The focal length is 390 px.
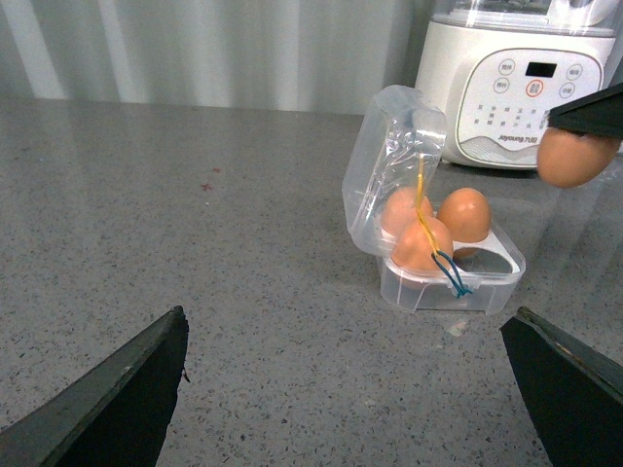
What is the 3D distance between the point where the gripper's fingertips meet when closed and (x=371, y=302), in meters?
0.19

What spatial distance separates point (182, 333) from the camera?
9.8 cm

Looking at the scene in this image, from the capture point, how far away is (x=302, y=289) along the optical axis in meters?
0.29

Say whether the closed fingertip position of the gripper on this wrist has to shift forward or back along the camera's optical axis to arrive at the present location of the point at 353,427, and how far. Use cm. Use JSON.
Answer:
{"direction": "forward", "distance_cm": 9.8}

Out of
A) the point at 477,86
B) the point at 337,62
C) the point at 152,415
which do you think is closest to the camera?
the point at 152,415

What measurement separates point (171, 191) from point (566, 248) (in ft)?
1.32

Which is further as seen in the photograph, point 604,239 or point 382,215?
point 604,239

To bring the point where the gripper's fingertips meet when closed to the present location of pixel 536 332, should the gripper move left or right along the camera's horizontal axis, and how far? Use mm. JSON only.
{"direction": "right", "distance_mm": 43}

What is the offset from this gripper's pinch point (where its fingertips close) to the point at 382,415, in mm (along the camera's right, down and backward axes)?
(29, 73, -104)

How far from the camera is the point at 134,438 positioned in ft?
0.25

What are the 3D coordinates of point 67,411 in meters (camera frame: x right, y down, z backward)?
(-0.041, 0.029, -0.064)

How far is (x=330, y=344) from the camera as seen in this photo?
0.809 ft

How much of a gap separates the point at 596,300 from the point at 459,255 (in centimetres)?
12.1

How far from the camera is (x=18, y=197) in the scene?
398 mm

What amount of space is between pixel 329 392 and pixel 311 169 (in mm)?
324

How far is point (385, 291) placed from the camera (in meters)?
0.28

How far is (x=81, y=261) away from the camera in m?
0.31

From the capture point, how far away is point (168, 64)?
2.278ft

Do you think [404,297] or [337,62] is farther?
[337,62]

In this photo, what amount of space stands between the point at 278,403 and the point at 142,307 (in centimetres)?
12.2

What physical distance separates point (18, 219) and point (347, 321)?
1.060 feet

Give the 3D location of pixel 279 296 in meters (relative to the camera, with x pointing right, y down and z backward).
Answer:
(-0.023, 0.041, -0.284)

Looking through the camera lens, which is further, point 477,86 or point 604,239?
point 477,86

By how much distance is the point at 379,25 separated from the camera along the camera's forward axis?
0.65 metres

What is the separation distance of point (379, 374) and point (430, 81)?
1.329 ft

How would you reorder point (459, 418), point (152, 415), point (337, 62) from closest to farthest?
point (152, 415) < point (459, 418) < point (337, 62)

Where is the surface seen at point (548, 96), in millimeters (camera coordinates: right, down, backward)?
(267, -161, -433)
